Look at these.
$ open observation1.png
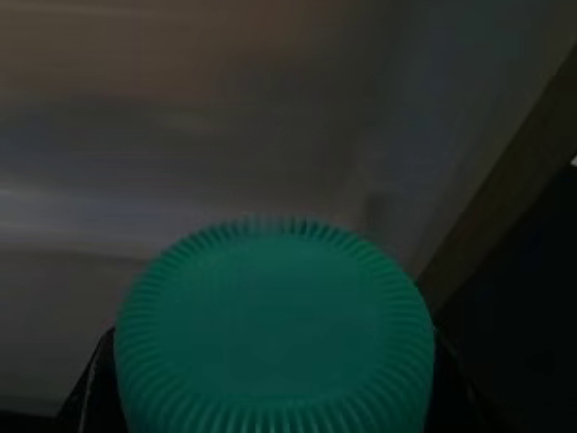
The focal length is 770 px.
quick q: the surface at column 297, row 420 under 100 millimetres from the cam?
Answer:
yes
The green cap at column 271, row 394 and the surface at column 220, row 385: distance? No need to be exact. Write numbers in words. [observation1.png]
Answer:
five millimetres
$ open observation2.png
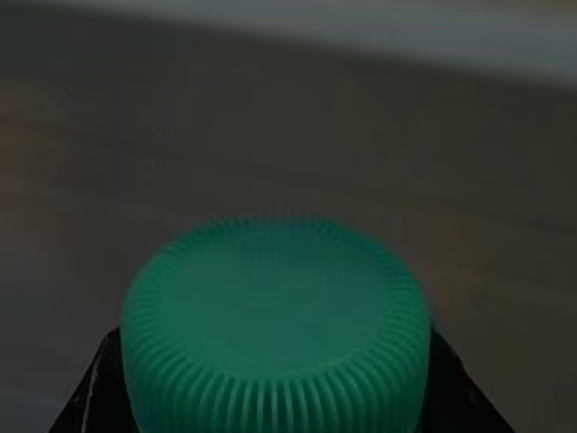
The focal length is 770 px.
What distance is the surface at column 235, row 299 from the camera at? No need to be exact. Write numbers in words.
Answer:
seventy-one millimetres
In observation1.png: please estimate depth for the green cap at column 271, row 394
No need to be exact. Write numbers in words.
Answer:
sixty-seven millimetres
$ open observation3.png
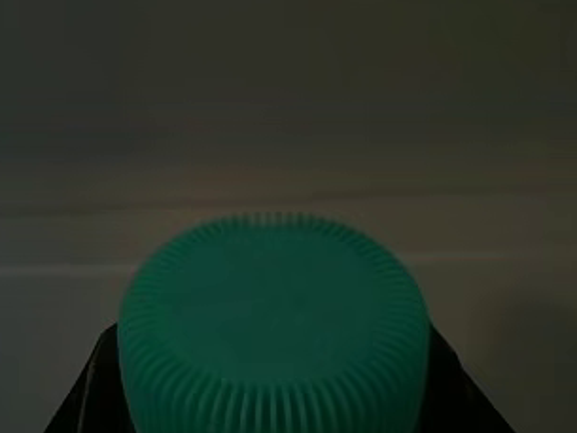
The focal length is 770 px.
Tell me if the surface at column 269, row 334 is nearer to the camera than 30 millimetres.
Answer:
no
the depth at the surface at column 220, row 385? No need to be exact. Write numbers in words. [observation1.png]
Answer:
sixty-eight millimetres
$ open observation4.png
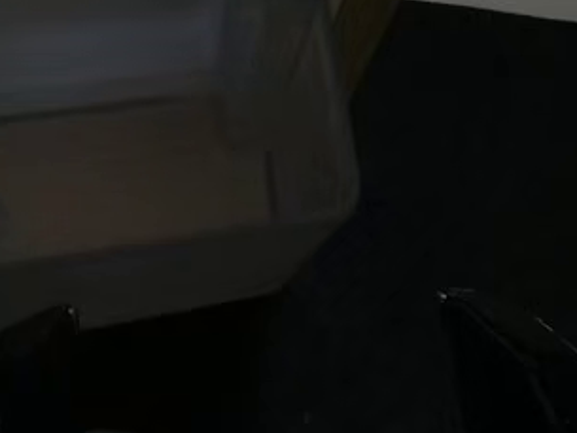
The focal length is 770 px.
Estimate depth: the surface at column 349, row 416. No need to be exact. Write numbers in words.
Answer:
three hundred eighty-three millimetres
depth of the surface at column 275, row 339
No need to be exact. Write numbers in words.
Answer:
three hundred eighty-eight millimetres
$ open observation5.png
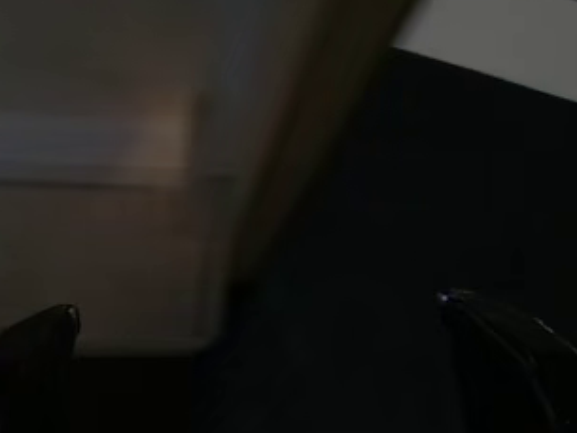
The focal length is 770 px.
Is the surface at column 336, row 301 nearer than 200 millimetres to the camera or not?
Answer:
no
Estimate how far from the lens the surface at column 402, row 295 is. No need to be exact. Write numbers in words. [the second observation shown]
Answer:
seventy-three millimetres
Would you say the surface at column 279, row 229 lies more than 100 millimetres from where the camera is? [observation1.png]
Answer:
no
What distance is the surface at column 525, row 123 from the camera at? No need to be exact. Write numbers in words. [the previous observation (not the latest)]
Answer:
four hundred sixty millimetres
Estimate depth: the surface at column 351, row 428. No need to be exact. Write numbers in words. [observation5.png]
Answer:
four hundred fifty-two millimetres
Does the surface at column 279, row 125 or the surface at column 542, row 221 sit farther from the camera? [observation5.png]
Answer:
the surface at column 542, row 221
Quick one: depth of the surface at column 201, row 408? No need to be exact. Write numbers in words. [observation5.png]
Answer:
four hundred thirty-eight millimetres
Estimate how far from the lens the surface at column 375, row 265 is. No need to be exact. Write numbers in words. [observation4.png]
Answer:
four hundred twelve millimetres
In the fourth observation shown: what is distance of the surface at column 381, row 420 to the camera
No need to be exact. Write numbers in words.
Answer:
three hundred eighty-six millimetres
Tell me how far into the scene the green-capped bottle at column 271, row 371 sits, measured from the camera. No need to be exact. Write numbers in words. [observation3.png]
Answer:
sixty-six millimetres
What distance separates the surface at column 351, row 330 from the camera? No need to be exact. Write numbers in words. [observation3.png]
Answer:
seventy millimetres
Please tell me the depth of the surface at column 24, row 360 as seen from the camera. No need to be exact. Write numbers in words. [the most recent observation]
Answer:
eighty-six millimetres
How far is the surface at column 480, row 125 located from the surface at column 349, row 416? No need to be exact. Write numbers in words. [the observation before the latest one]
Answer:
one hundred eighty-five millimetres
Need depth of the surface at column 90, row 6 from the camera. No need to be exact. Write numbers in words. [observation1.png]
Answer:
two hundred two millimetres
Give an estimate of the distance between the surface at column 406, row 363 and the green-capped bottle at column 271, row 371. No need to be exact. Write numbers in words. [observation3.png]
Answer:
thirteen millimetres
